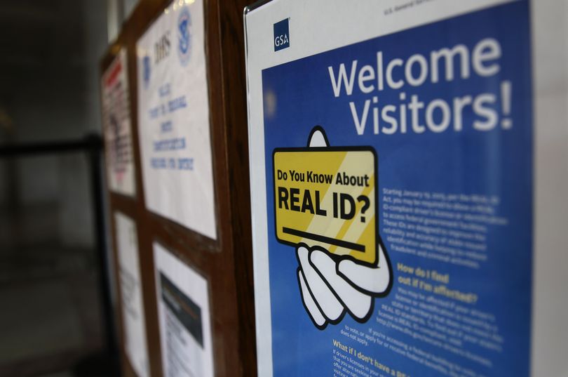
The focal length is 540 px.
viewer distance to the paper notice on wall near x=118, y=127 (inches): 41.5
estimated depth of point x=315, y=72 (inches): 17.6
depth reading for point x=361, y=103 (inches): 16.1
